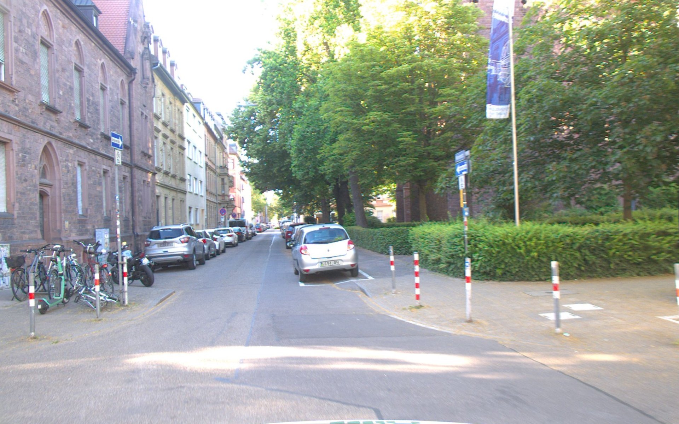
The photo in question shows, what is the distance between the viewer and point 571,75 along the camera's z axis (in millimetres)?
17495

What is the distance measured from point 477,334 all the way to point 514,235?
498 cm

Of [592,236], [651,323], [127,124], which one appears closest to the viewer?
[651,323]

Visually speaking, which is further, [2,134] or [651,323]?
[2,134]

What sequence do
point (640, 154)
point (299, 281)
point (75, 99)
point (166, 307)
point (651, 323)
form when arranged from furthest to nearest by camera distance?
point (75, 99)
point (299, 281)
point (640, 154)
point (166, 307)
point (651, 323)

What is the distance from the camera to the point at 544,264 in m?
12.7

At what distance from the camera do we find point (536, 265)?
500 inches

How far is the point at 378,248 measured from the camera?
2500cm

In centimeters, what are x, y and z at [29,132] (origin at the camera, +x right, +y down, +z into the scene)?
(-990, -227, 1788)

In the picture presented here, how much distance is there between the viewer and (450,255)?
569 inches

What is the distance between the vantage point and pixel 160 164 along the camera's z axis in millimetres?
37548

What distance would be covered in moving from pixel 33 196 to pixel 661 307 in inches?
690

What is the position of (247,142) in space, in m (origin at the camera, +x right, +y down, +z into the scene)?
(-9.06, -5.85, 52.69)

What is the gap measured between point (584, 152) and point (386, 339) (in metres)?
10.2

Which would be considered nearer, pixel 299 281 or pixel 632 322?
pixel 632 322

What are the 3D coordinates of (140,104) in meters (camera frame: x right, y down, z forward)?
(-11.40, -5.56, 31.77)

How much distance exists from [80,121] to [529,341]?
20.7 m

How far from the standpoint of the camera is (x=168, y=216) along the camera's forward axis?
40183 millimetres

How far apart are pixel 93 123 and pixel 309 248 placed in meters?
13.7

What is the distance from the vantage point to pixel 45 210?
20.2 meters

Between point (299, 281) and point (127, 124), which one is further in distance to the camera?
point (127, 124)

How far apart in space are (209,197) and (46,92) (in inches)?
1629

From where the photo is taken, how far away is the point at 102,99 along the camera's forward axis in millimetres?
26354
